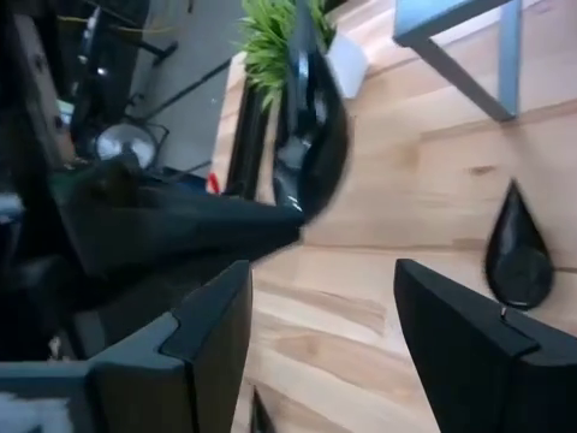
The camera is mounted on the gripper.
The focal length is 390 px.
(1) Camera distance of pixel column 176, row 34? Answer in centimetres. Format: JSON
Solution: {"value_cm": 426.0}
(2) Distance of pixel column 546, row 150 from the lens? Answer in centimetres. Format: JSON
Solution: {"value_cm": 30.3}
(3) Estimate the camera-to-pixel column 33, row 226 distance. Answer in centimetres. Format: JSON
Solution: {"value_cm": 13.3}
